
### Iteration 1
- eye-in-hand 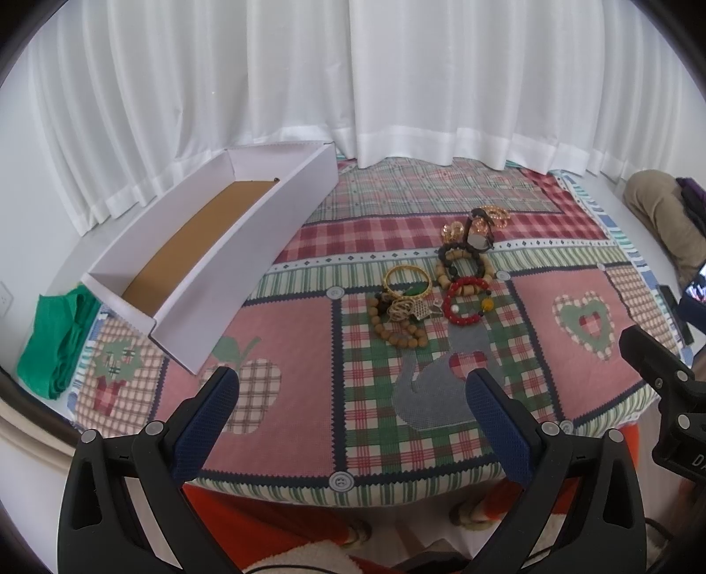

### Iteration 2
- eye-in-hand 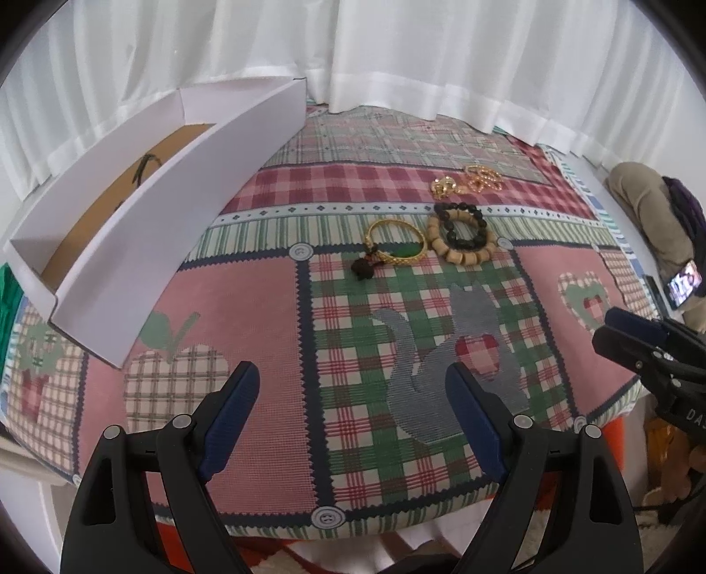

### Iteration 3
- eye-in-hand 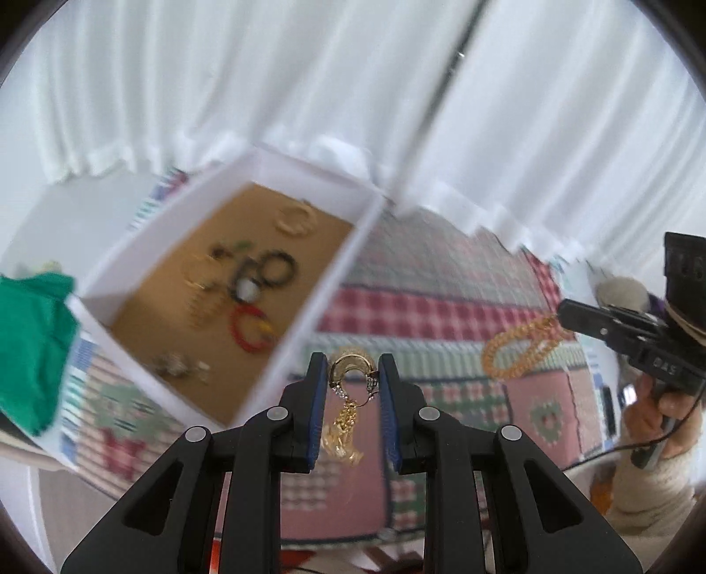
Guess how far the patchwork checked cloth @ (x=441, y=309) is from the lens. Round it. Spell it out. forty-eight centimetres
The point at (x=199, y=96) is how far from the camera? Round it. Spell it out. forty centimetres
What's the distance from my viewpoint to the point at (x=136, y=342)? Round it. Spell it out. thirty-one centimetres
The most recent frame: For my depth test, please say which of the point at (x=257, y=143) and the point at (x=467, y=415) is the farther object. the point at (x=257, y=143)
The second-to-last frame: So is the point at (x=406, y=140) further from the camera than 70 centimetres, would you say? no
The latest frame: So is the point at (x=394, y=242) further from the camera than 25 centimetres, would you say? yes
